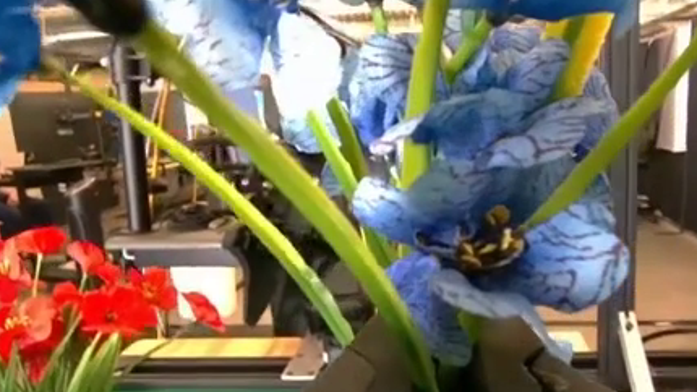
How far away does pixel (73, 138) sit from the point where this was shot?
=> ~13.9 feet.
Looking at this photo, what's the depth of pixel (673, 292)?
=> ~10.2 feet.
How far away from the viewer does pixel (420, 315) sit?
=> ~0.3 feet.
From where this photo was taken, how far away is pixel (675, 188)?
=> ~14.2 feet.
Taking depth into account, what's the distance between pixel (49, 101) and pixel (420, 315)?
=> ~15.3 feet.
Please estimate how far pixel (73, 138) lies from pixel (670, 316).
=> ~14.2 feet.
What's the 3D distance pixel (673, 292) to pixel (675, 188)?
=> ~5.2 feet.
Please report the distance between the lens and pixel (128, 321).
=> ~1.0 feet.
